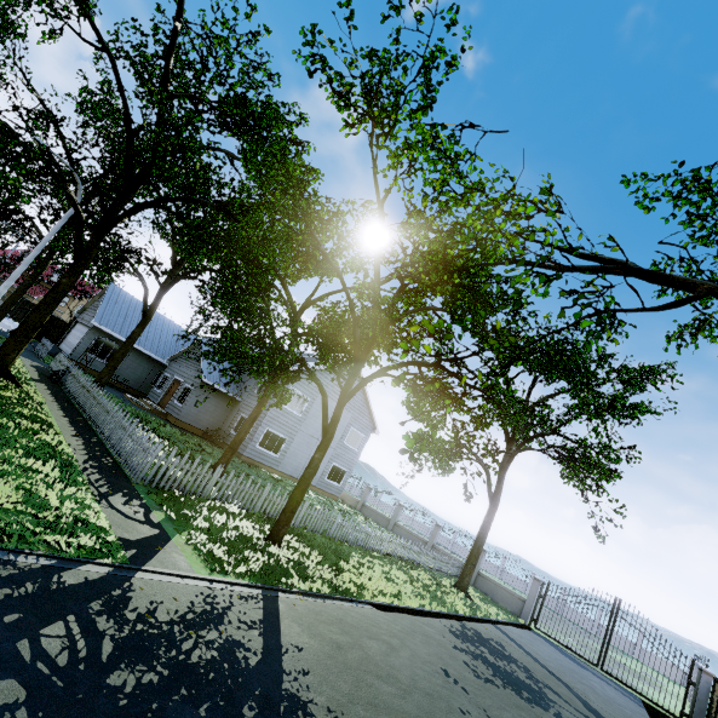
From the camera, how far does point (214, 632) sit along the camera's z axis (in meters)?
5.48

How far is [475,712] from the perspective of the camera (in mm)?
7222

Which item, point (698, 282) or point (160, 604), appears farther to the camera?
point (698, 282)

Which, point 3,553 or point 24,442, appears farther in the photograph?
point 24,442

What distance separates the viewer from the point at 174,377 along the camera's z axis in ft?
90.8

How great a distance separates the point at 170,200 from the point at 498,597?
2606 cm

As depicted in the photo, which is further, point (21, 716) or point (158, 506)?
point (158, 506)

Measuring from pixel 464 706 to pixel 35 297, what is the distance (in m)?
72.2

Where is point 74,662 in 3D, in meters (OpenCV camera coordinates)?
(-2.75, 2.95, 3.80)

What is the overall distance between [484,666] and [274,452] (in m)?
17.8

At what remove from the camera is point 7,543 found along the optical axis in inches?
195

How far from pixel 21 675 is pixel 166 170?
514 inches

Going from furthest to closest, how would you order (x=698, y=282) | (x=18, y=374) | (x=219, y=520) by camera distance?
(x=18, y=374), (x=219, y=520), (x=698, y=282)

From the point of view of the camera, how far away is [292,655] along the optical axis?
593cm

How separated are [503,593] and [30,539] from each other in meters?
24.2

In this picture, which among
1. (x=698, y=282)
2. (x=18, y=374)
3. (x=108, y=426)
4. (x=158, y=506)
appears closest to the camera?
(x=698, y=282)

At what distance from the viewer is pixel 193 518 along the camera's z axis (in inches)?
370

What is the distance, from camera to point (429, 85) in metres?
6.67

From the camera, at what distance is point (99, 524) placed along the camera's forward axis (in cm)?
671

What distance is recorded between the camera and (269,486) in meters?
12.9

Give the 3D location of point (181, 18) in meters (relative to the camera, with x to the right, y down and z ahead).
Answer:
(-4.93, -9.43, 10.86)

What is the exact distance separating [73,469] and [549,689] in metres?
14.1

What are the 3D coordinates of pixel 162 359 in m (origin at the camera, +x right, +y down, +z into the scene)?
(-15.59, 0.03, 31.15)
